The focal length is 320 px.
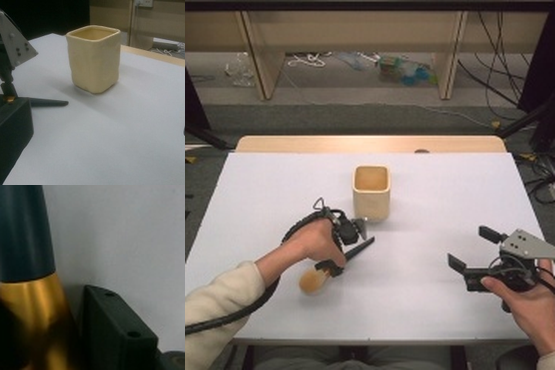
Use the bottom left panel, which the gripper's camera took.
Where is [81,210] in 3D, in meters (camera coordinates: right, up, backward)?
(-0.004, 0.020, -0.098)

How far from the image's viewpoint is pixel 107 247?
4.06 inches

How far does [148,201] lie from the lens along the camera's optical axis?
10.2 cm

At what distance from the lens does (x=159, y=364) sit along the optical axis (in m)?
0.069

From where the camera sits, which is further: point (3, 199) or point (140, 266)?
point (140, 266)

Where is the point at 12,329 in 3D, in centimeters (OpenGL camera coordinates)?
(-2.0, -1.3, -7.8)

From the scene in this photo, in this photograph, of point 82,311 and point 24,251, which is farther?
point 82,311

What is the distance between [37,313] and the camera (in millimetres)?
78

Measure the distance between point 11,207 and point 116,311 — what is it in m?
0.035

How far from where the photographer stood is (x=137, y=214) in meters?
0.102

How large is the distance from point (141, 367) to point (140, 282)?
0.041 metres

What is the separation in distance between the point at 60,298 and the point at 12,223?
0.023m

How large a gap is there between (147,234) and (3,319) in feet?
0.171

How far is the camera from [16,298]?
78mm

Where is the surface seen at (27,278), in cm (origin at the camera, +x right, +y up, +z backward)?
(-1.6, 0.0, -7.8)

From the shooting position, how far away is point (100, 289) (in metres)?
0.094

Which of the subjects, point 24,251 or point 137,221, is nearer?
point 24,251

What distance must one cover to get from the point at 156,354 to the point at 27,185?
0.047 metres

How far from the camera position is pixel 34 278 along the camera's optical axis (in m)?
0.078

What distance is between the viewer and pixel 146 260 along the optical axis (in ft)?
0.352

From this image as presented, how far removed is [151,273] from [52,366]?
0.156ft
